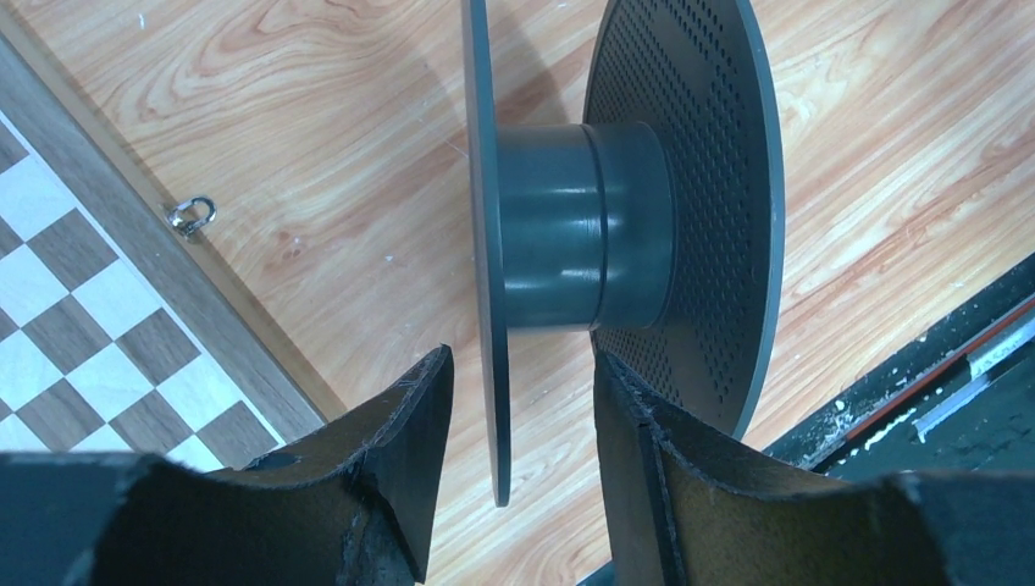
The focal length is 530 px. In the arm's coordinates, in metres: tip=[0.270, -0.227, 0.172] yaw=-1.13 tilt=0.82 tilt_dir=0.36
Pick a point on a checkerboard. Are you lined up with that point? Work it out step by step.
Checkerboard: at (116, 385)
Spot straight below the gripper: (498, 307)
Gap right in the image ≈ -0.196 m
Gap up in the image ≈ -0.038 m
Image right, in the arm's axes = (cos(yaw), sin(yaw)) = (cos(-1.13), sin(-1.13)) = (0.427, -0.904)
Image up, in the arm's axes = (-sin(yaw), cos(yaw)) = (0.904, 0.427)
Move = gap right × image right + gap up × image up = -0.196 × (0.427, -0.904) + (-0.038) × (0.904, 0.427) = (-0.118, 0.161) m
Goal = tip + move = (0.270, -0.227) + (-0.118, 0.161) = (0.152, -0.066) m
Distance to move = √((-0.118)² + 0.161²) = 0.200 m
Lined up (within 0.02 m)? 0.200 ≥ 0.02, so no
